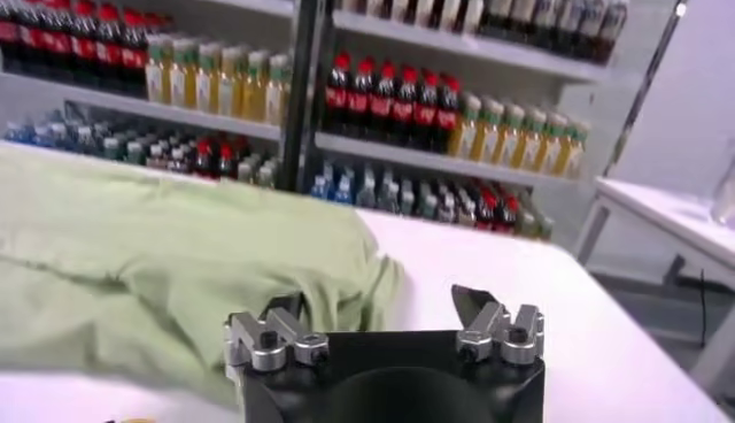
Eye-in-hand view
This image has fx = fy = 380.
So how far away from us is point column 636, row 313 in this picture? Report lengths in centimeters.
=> around 210.1 cm
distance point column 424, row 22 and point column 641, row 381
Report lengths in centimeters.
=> around 109.2 cm
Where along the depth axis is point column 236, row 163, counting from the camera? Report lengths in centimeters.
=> around 127.1 cm
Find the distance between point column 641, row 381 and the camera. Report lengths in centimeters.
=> around 32.2 cm
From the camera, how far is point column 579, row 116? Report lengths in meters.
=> around 1.334 m
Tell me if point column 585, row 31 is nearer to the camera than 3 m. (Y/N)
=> Y
